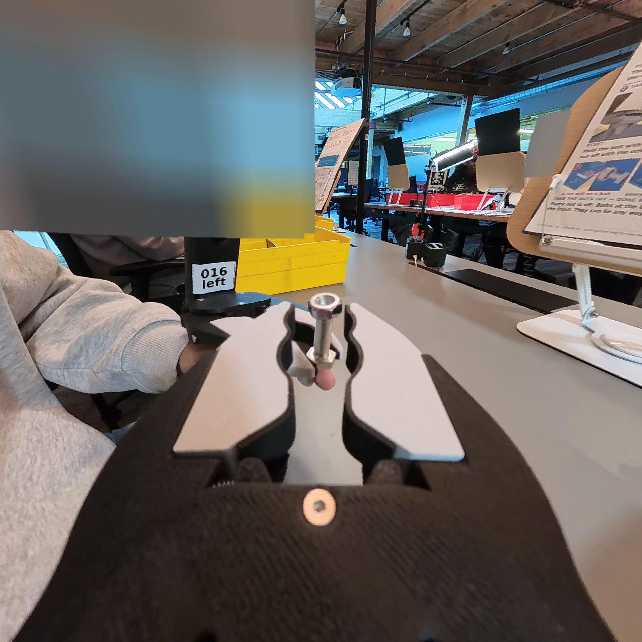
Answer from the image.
How far off is the spot at pixel (129, 462) from whoever took this picture (centimetres)? 6.1 cm
How much depth separates the spot at pixel (236, 559) from the spot at pixel (563, 422) (centimetres)? 21.9 cm
Estimate the distance from the camera to the spot at pixel (467, 239). (Unit: centimetres) 300.2 cm
does the spot at pixel (212, 396) exceed 10 cm in distance from the camera
(Y/N) N
Depth reading at the spot at pixel (484, 299) (centimetres)? 53.5 cm
How far off is the spot at pixel (330, 417) from whoever took this picture (centimetres)? 27.4 cm
